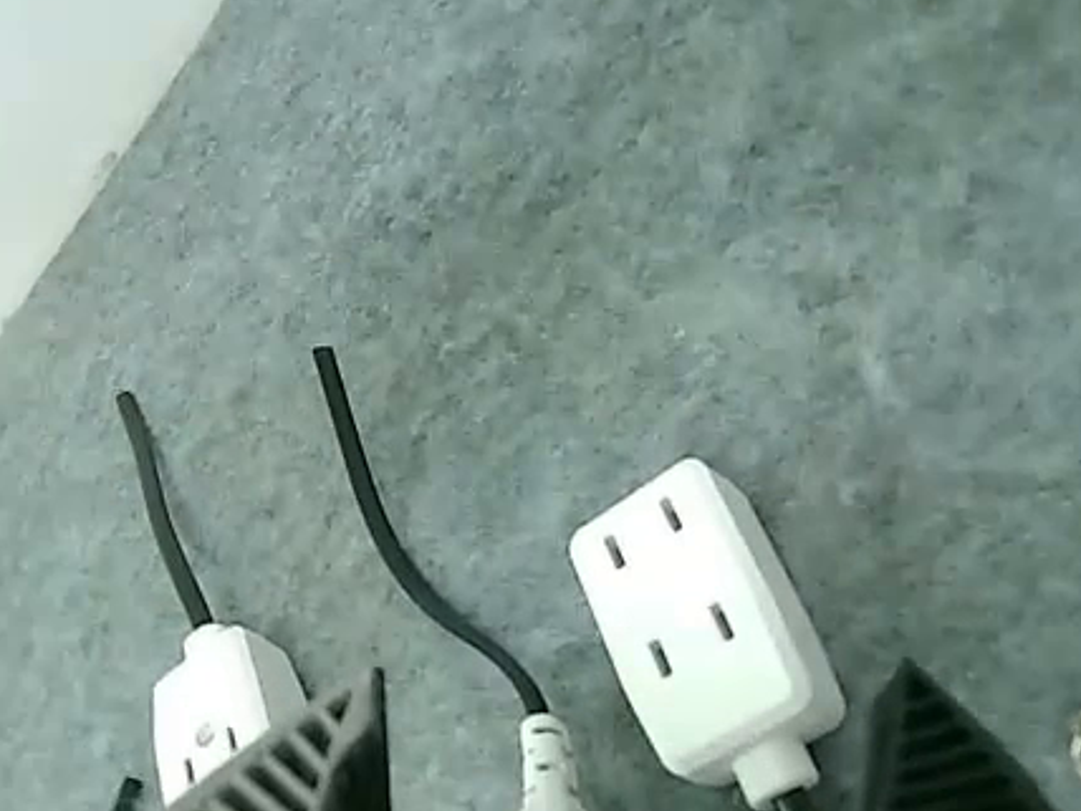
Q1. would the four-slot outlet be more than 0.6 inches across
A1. Yes

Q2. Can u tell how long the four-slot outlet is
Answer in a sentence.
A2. The estimate for the length of the four-slot outlet is 2.2 inches.

